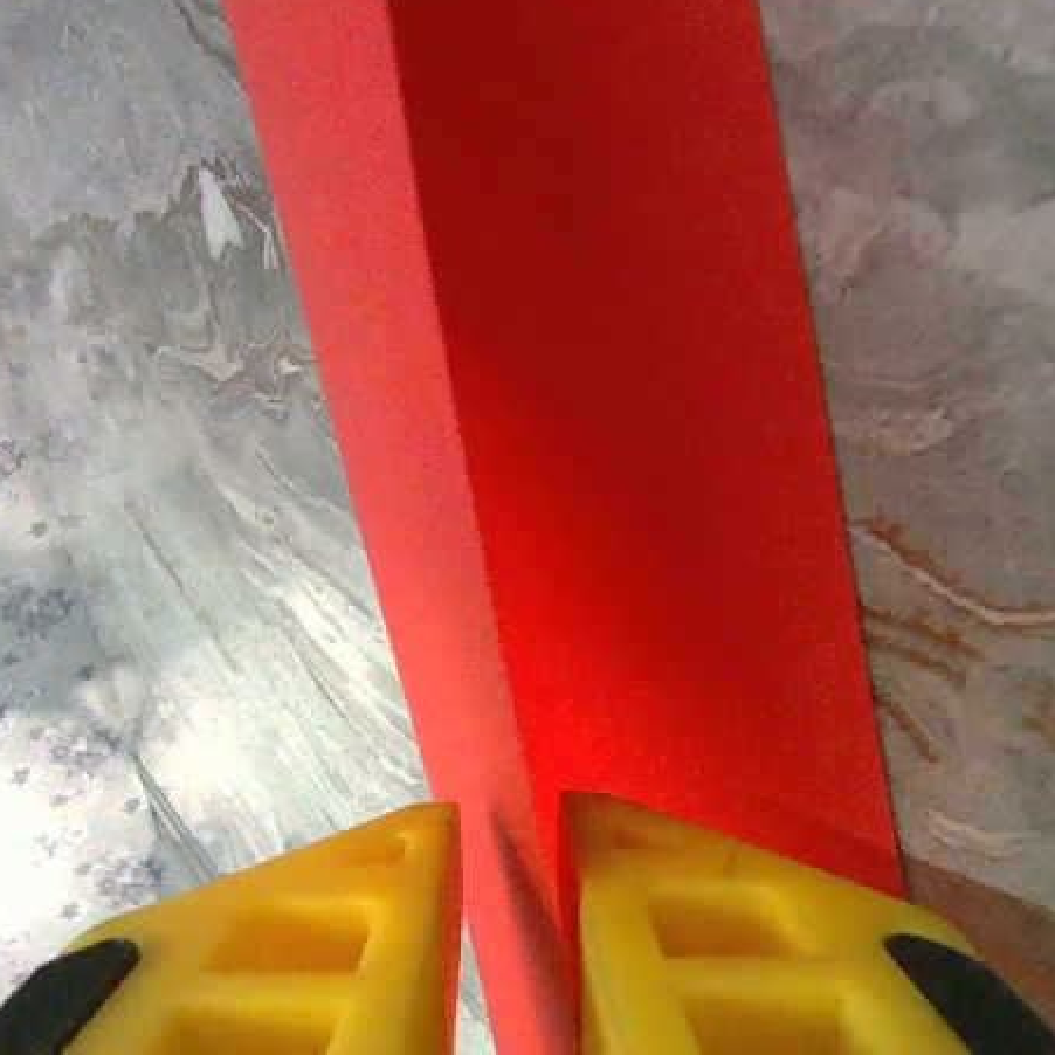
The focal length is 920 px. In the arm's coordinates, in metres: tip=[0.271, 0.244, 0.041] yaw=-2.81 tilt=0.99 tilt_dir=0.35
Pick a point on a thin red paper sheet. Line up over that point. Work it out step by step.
Thin red paper sheet: at (522, 136)
Where the gripper would land: (698, 741)
Error right in the image ≈ -0.007 m
Error up in the image ≈ 0.067 m
Image right, in the arm's axes = (cos(yaw), sin(yaw)) = (cos(-2.81), sin(-2.81)) = (-0.946, -0.326)
Image up, in the arm's axes = (-sin(yaw), cos(yaw)) = (0.326, -0.946)
Move = error right × image right + error up × image up = -0.007 × (-0.946, -0.326) + 0.067 × (0.326, -0.946) = (0.028, -0.061) m
New position = tip + move = (0.271, 0.244) + (0.028, -0.061) = (0.299, 0.183) m
Distance to move = √(0.028² + (-0.061)²) = 0.067 m
Lined up before moving (within 0.02 m)? 0.067 ≥ 0.02, so no
